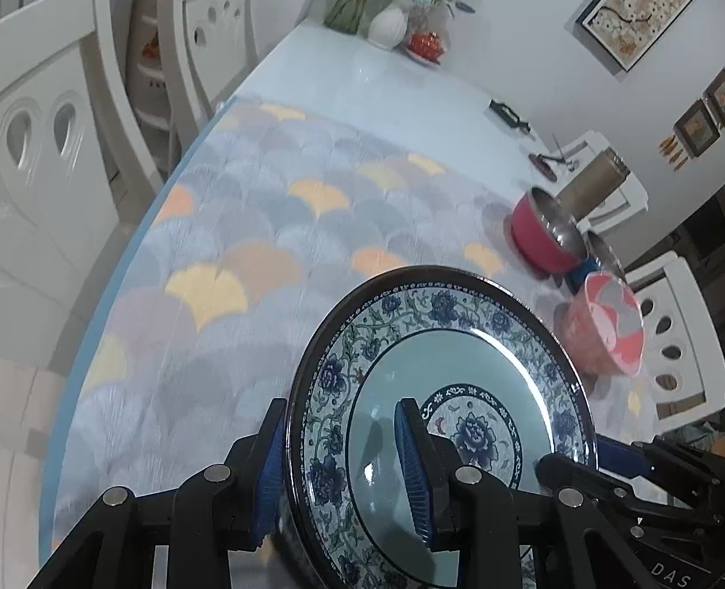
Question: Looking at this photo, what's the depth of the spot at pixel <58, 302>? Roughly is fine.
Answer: 24 centimeters

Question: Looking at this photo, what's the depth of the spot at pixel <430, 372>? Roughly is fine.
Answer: 15 centimeters

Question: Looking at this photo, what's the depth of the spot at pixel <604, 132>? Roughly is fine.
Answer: 96 centimeters

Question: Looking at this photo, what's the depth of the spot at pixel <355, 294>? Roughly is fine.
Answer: 14 centimeters

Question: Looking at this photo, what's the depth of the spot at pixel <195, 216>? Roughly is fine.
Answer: 24 centimeters

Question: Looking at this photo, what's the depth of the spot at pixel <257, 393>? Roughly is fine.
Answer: 20 centimeters

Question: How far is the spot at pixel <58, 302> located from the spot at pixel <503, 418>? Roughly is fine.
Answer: 37 centimeters

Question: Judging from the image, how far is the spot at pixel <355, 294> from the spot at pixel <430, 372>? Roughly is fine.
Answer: 5 centimeters

